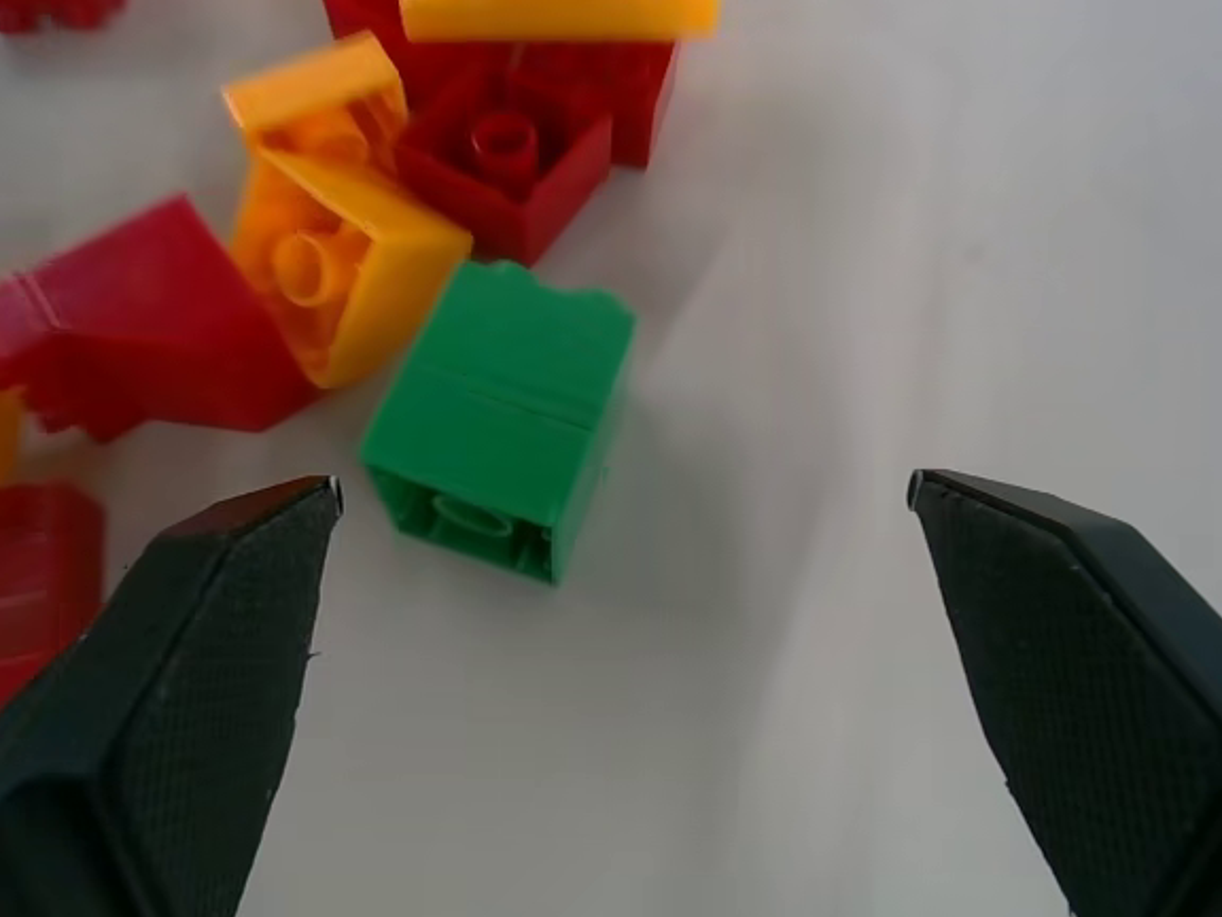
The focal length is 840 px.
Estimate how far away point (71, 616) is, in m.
0.129
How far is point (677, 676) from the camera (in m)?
0.140
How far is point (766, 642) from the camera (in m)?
0.142
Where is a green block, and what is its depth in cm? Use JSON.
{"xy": [486, 442], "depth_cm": 12.7}
